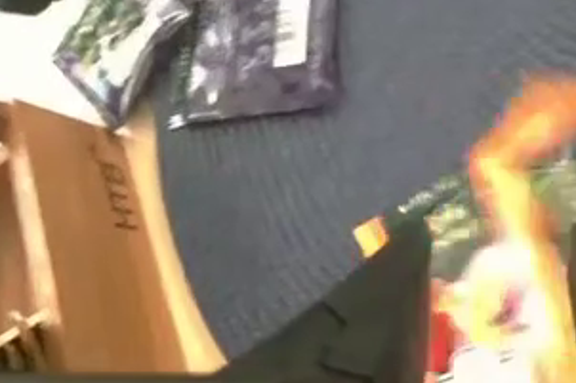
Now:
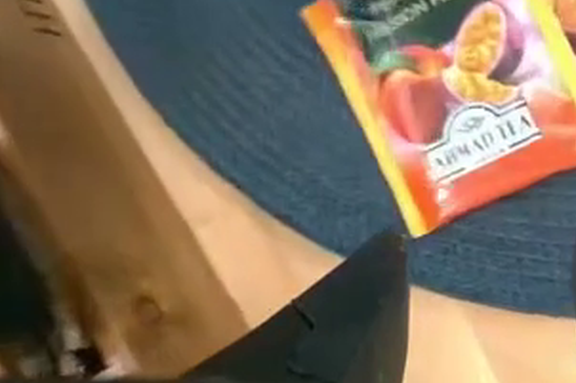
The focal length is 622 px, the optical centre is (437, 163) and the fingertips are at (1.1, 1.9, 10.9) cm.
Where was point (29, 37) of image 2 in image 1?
[109, 230]
